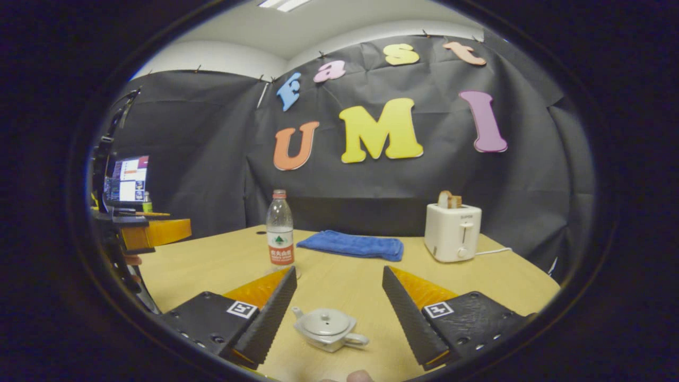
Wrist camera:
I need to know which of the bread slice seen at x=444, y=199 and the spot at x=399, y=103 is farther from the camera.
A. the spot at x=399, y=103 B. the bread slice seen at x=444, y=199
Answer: A
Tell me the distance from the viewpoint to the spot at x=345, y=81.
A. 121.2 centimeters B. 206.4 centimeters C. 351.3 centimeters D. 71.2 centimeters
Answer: D
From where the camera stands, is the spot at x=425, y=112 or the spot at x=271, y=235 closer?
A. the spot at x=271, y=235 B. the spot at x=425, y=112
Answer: A
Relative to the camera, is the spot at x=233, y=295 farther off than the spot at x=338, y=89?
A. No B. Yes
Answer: A
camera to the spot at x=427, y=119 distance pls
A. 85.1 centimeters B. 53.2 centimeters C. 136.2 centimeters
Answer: B
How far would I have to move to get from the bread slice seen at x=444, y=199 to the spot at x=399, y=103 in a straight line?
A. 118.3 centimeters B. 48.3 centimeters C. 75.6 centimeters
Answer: B
